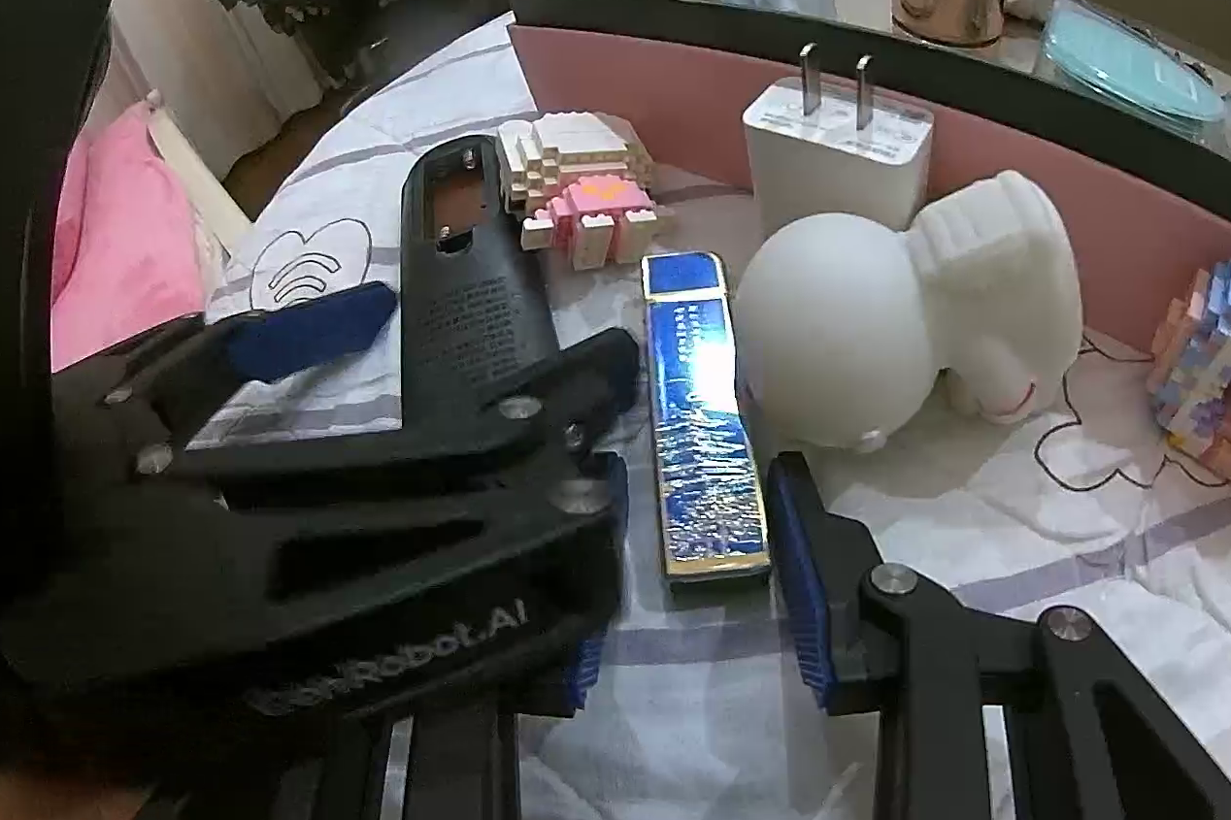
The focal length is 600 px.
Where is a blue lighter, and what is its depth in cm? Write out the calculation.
Position in the image: (701, 404)
Opposite edges: (651, 422), (740, 414)
Size in pixels = sqrt((740 - 651)^2 + (422 - 414)^2) = 89 px
Physical size ≈ 1.8 cm
Distance from the camera = focal length * physical size / size in pixels = 600 * 1.8 / 89 = 12.1 cm
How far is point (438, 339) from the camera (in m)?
0.139
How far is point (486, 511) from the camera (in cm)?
7.0
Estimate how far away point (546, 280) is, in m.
0.162
